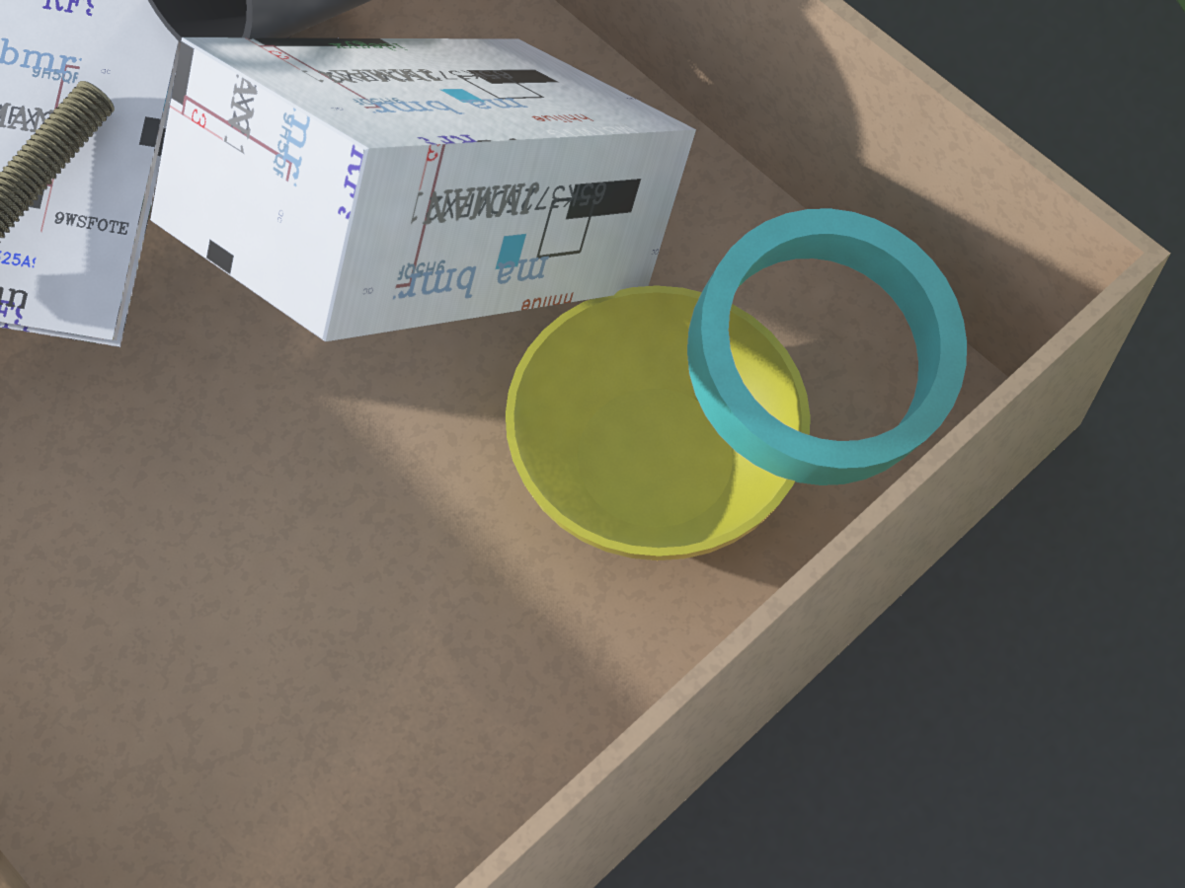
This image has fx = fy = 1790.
> What's the depth to the box located at (412, 178) in centimeters?
Around 55.1 centimeters.
> please estimate depth for the bowl located at (644, 426)
Give it in centimeters.
Around 67.4 centimeters.
> I'd like the distance from the camera to the spot at pixel (944, 302). Give it in centimeters.
Around 62.9 centimeters.
> Distance of the spot at pixel (944, 199) from the lens in centimeters?
Around 64.3 centimeters.
> How far is it from the spot at pixel (944, 199) over to the box located at (412, 178) in centimeters?
Around 20.4 centimeters.
